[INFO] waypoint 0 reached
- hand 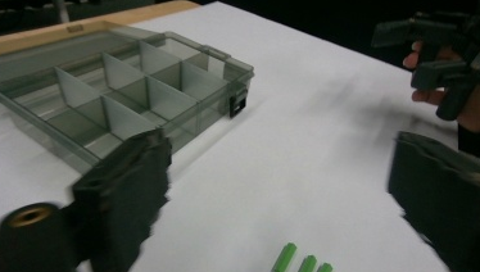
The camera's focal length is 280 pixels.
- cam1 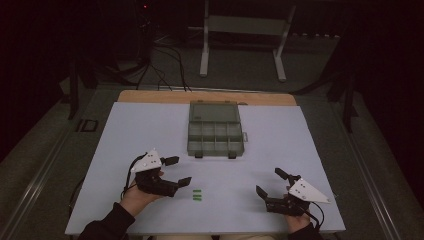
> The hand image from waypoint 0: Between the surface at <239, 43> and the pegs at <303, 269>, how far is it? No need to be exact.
About 0.37 metres.
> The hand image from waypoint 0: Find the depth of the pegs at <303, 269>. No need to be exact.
About 0.19 metres.
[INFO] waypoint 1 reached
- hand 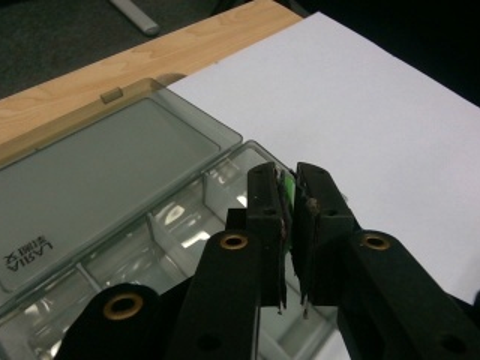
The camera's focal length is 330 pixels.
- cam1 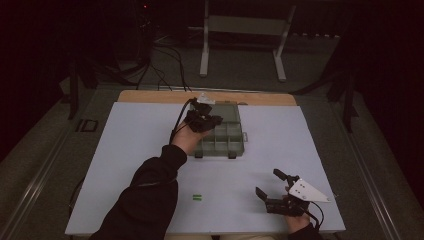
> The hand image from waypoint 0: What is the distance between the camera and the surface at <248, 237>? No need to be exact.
About 0.20 metres.
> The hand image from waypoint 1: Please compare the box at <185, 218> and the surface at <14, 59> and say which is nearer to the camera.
The box at <185, 218>.
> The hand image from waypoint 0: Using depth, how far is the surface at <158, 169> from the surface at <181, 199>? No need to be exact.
About 0.14 metres.
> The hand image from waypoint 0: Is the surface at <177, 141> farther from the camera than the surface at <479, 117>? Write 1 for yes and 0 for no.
0
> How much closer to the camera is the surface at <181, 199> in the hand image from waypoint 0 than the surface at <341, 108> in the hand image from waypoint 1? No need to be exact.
0.13 metres.
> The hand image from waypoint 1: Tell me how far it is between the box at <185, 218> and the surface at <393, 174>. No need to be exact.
About 0.20 metres.
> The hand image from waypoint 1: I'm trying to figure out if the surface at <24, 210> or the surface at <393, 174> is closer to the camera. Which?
The surface at <24, 210>.
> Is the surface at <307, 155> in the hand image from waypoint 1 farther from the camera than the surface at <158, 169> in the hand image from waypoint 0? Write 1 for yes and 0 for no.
1
